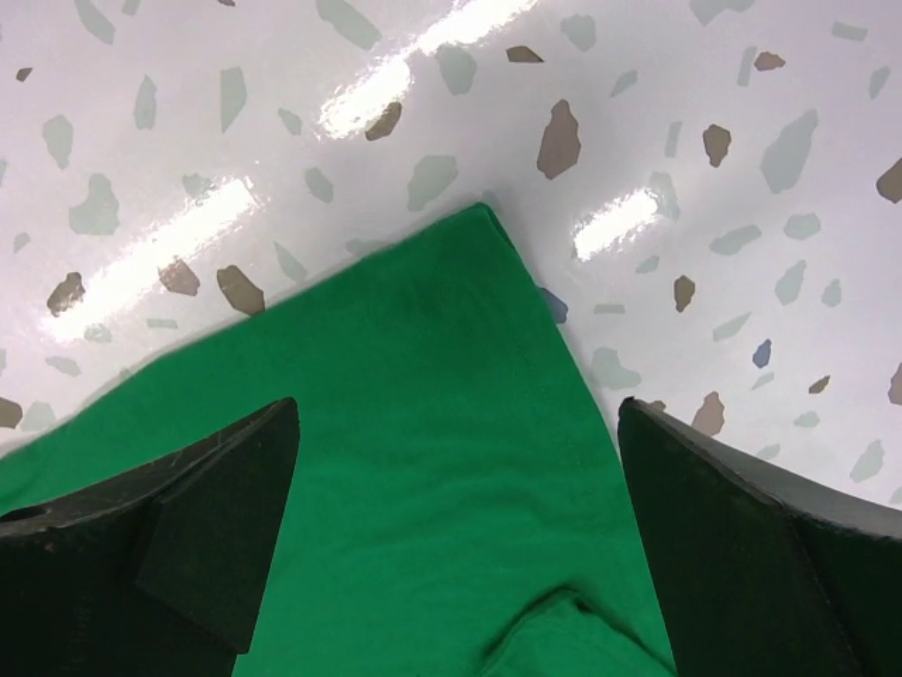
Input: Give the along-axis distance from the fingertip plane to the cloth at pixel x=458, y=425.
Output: 3.1 centimeters
